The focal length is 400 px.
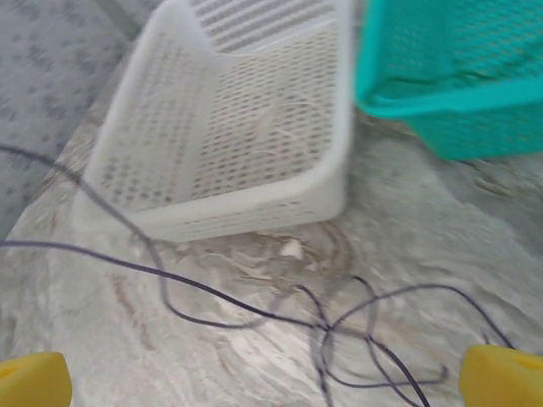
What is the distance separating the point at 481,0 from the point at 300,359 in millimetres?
372

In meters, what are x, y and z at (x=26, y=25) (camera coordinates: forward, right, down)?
(0.689, -0.429, -0.311)

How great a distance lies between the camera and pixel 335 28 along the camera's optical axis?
1.554ft

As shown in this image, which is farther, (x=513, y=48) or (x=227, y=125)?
(x=227, y=125)

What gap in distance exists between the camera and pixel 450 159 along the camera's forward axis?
0.32 metres

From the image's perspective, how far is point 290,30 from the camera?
1.645ft

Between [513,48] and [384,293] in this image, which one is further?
[513,48]

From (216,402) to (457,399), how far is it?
0.18 metres

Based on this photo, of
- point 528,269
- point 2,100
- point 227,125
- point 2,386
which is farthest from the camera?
point 2,100

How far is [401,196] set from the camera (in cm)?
32.7

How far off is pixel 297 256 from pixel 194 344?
0.396 feet

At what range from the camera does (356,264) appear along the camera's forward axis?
0.32m

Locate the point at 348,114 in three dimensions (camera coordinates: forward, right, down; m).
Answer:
(0.254, 0.048, -0.056)

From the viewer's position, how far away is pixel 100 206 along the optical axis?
1.213 feet

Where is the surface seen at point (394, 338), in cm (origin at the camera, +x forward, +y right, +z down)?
(27.3, 8.5, 9.3)

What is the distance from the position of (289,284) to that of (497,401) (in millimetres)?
256

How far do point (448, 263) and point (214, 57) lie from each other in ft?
1.35

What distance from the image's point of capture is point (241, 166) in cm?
42.9

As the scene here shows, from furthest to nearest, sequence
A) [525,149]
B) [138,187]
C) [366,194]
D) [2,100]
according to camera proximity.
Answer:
1. [2,100]
2. [138,187]
3. [366,194]
4. [525,149]

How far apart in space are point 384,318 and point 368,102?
0.15 metres

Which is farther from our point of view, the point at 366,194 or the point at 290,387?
the point at 366,194

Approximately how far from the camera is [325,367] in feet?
0.93

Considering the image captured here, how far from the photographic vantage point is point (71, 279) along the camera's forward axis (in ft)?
1.59
